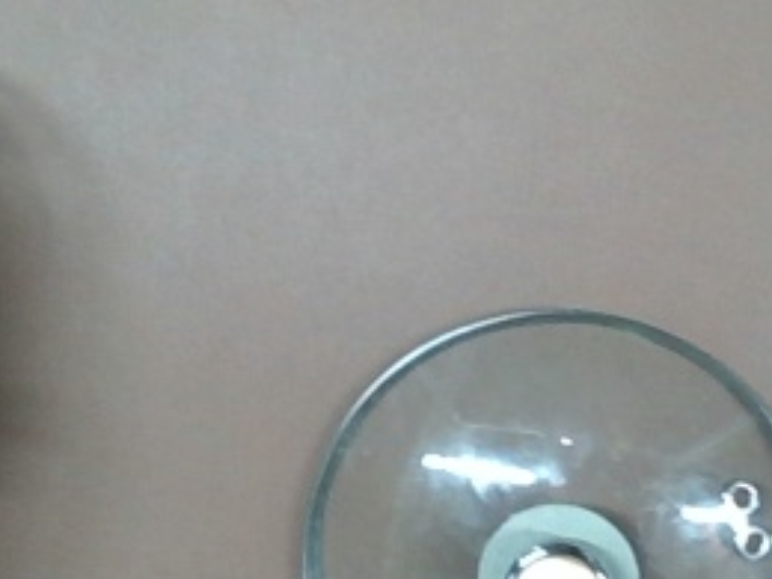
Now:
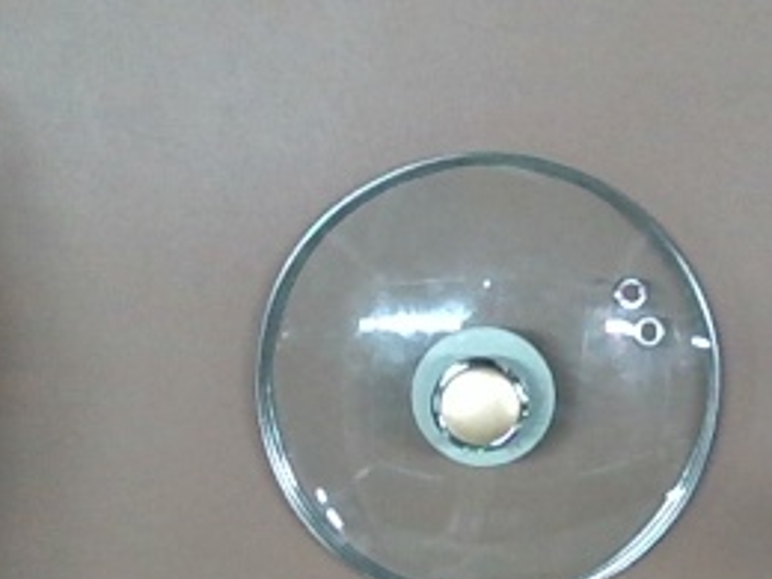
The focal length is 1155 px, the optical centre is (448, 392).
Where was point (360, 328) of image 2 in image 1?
[434, 475]
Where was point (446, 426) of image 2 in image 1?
out of view
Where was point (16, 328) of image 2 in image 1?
[55, 403]
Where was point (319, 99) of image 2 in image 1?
[435, 221]
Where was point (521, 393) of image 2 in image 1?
out of view
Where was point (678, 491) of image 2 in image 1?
out of view
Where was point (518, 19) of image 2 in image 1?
[668, 176]
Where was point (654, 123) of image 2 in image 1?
out of view
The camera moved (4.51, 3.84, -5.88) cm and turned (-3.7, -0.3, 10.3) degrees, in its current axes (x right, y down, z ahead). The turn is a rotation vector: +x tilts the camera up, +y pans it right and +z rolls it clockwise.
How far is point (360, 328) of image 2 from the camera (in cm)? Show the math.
Same point in image 1: (434, 475)
Lens distortion: small
With the camera's turn undone = (434, 475) rotated by (3.7, 0.3, -10.3) degrees = (448, 401)
Shift in x = 448 − 360 = 88 px
Pixels from centre = 448 − 448 = 0 px
Depth = (focal length × move right − pixels from centre × move ahead) ÷ shift = (1155 × 4.51 − 0 × (-5.88)) ÷ 88 = (5209.05 − 0) ÷ 88 = 5209.05 ÷ 88 = 59.2 cm
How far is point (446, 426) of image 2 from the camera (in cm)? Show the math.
Same point in image 1: out of view, so can't triangulate
Depth ≈ 54.9 cm
